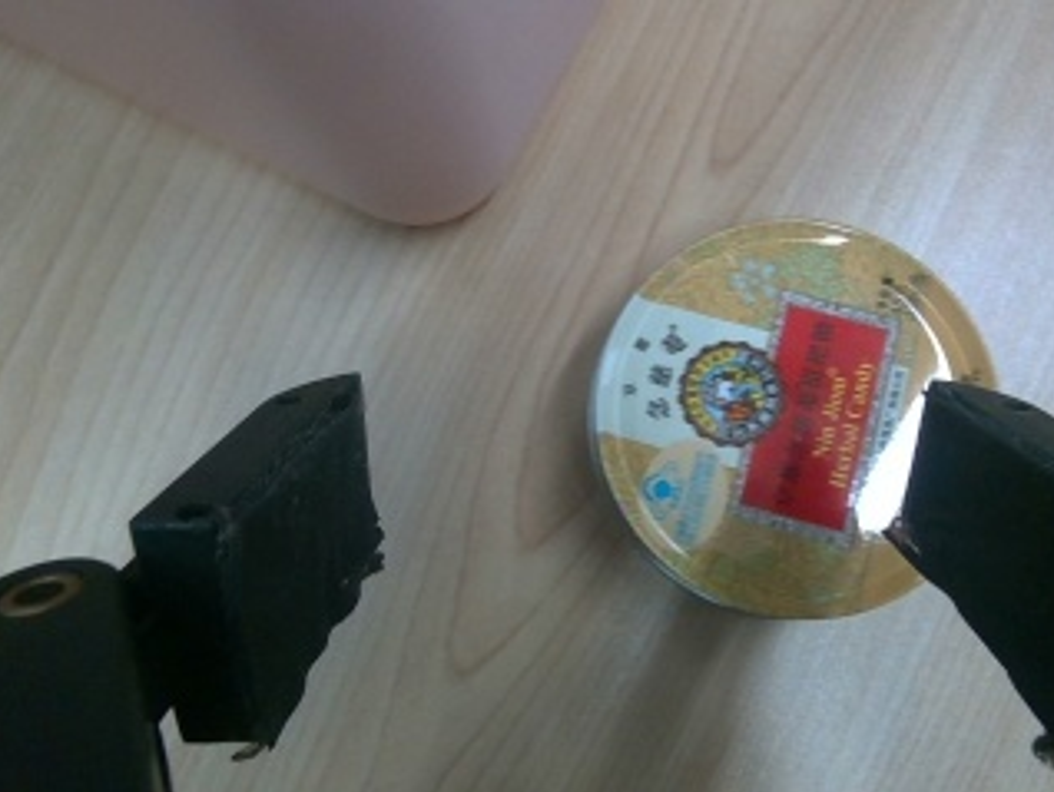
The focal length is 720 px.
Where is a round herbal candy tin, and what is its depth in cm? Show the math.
Location: (787, 339)
Endpoints: (713, 601), (848, 230)
Size in the image = √((848 - 713)² + (601 - 230)²) = 395 px
Real size ≈ 6.9 cm
Depth = focal length · real size / size in the image = 720 · 6.9 / 395 = 12.6 cm
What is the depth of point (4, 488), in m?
0.15
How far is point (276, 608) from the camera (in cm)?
7.1
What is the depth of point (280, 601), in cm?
7.2
